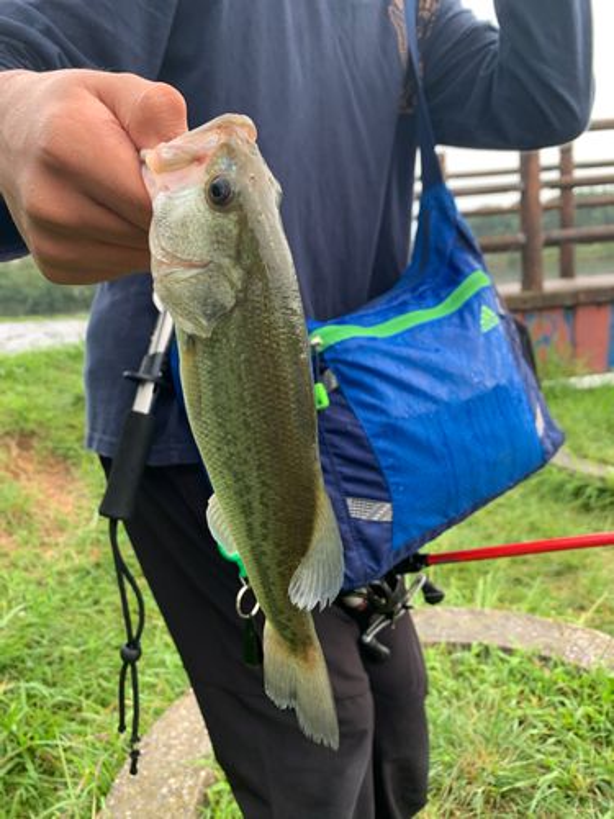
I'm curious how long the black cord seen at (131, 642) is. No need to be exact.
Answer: 25 cm
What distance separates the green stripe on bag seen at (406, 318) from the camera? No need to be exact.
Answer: 86 cm
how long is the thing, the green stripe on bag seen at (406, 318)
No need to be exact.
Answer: 18 cm
